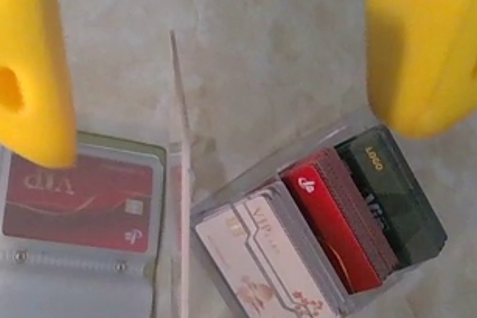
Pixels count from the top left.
Query: Along the image's horizontal, which way should someone push the red card at (x=95, y=203) to move it toward the white VIP card at (x=258, y=258), left or right?
A. left
B. right
Result: B
Query: Measured horizontally, which is nearer the right border of the photo: the red card at (x=95, y=203) or the white VIP card at (x=258, y=258)?
A. the white VIP card
B. the red card
Result: A
Query: In pixel coordinates where y counts downward from the top row, which of the white VIP card at (x=258, y=258) or the red card at (x=95, y=203) has the larger y value?
A. the white VIP card
B. the red card
Result: A
